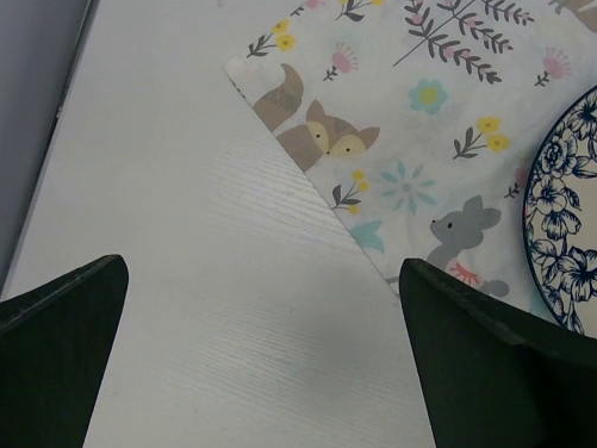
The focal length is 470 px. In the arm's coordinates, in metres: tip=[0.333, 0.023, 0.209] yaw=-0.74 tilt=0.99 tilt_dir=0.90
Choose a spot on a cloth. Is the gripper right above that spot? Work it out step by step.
Cloth: pixel (416, 84)
Where the gripper would land: (301, 265)
Offset right in the image: about 0.084 m
Offset up in the image: about 0.130 m
Image right, in the arm's axes = (cos(yaw), sin(yaw)) = (cos(-0.74), sin(-0.74)) = (0.738, -0.674)
Image up, in the arm's axes = (-sin(yaw), cos(yaw)) = (0.674, 0.738)
Move = offset right * image right + offset up * image up = 0.084 * (0.738, -0.674) + 0.130 * (0.674, 0.738) = (0.150, 0.039) m
New position = tip + move = (0.333, 0.023) + (0.150, 0.039) = (0.483, 0.062) m
Distance to move = sqrt(0.150^2 + 0.039^2) = 0.155 m
Lined up (within 0.02 m)? 0.155 >= 0.02, so no
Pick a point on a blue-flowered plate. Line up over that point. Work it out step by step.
Blue-flowered plate: pixel (596, 191)
Where the gripper would land: (301, 265)
Offset right in the image: about 0.199 m
Offset up in the image: about 0.049 m
Image right, in the arm's axes = (cos(yaw), sin(yaw)) = (cos(-0.74), sin(-0.74)) = (0.738, -0.674)
Image up, in the arm's axes = (-sin(yaw), cos(yaw)) = (0.674, 0.738)
Move = offset right * image right + offset up * image up = 0.199 * (0.738, -0.674) + 0.049 * (0.674, 0.738) = (0.180, -0.098) m
New position = tip + move = (0.333, 0.023) + (0.180, -0.098) = (0.513, -0.075) m
Distance to move = sqrt(0.180^2 + (-0.098)^2) = 0.205 m
Lined up before the move (within 0.02 m)? 0.205 >= 0.02, so no
